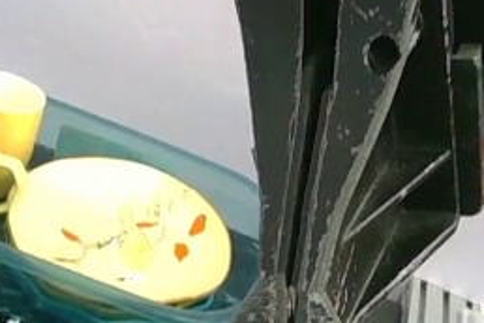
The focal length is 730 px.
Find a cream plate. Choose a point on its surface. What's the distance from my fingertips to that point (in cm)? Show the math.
Where the fingertips would meet: pixel (297, 306), depth ≈ 14.9 cm
Cream plate: pixel (119, 222), depth ≈ 67.9 cm
Ahead = object depth - fingertip depth = 67.9 - 14.9 = 53.0 cm
Right of the fingertips ≈ -17.2 cm
Down from the fingertips ≈ -0.9 cm
Total distance = √(ahead² + right² + down²) = √(53.0² + (-17.2)² + (-0.9)²) = 55.7 cm
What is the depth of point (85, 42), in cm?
82.2
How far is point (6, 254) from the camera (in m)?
0.530
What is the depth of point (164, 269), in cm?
65.2
